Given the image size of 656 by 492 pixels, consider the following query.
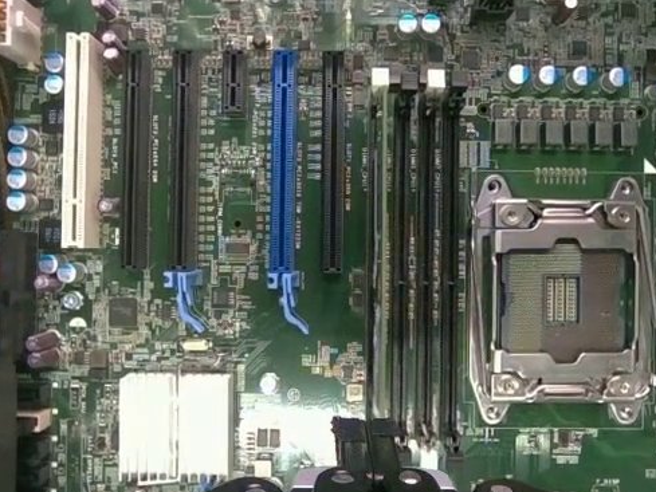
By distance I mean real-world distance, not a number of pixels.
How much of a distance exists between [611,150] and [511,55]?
0.058 metres

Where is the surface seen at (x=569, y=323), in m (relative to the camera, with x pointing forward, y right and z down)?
(0.216, 0.100, 0.032)

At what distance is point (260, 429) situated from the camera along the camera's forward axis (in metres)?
0.221

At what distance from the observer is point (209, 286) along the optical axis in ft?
0.730

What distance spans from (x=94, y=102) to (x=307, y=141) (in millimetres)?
88

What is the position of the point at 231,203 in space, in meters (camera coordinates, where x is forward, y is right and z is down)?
(0.222, -0.040, -0.018)

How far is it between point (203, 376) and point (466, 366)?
10.8 cm

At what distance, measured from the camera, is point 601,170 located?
218mm

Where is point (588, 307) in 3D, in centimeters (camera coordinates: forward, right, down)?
(21.6, 10.8, 2.6)

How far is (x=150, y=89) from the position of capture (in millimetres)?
223

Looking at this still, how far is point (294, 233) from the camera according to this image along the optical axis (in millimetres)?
220

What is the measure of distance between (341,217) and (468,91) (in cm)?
7.6

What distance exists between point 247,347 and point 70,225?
0.086 meters

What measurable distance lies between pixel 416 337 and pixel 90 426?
14.2cm

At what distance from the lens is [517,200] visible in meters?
0.217

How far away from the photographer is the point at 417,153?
0.219m

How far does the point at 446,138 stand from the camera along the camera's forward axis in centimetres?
21.9

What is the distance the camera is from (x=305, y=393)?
0.221 metres
